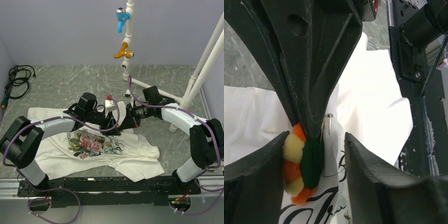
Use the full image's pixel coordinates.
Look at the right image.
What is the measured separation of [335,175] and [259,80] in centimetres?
17.7

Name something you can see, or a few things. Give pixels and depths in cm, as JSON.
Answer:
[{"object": "bare metal pin", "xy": [329, 123], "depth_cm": 14.3}, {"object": "brooch", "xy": [302, 163], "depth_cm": 12.5}]

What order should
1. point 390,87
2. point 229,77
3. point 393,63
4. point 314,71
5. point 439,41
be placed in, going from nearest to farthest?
point 314,71 < point 229,77 < point 390,87 < point 393,63 < point 439,41

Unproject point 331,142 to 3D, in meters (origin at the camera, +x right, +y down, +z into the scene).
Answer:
(-0.003, 0.021, 0.141)

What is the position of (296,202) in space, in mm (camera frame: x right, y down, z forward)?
(-26, 60, 131)

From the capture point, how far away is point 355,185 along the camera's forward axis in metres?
0.096

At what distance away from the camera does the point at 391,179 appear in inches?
2.70

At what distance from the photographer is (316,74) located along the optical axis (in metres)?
0.111

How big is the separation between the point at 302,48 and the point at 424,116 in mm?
331

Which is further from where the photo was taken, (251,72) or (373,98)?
(373,98)

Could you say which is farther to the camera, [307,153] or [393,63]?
[393,63]

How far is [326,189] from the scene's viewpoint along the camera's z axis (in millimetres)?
138

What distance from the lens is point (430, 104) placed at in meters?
0.385

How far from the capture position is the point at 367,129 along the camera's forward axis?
29.4 centimetres

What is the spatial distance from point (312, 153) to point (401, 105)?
243 millimetres

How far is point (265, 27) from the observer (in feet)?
0.279

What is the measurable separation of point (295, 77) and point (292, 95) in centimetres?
1.3

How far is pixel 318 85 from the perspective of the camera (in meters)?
0.117
